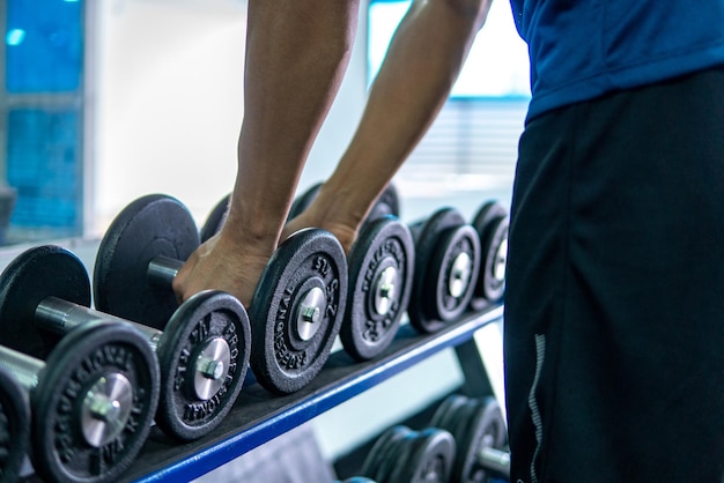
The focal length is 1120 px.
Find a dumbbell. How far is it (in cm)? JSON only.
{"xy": [276, 296], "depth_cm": 110.7}
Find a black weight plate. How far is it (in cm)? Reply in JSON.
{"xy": [285, 310], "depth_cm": 113.3}
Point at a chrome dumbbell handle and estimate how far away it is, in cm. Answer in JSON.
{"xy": [81, 316], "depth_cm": 108.6}
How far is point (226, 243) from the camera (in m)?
1.138
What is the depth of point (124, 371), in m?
0.954
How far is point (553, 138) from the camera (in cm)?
101.8
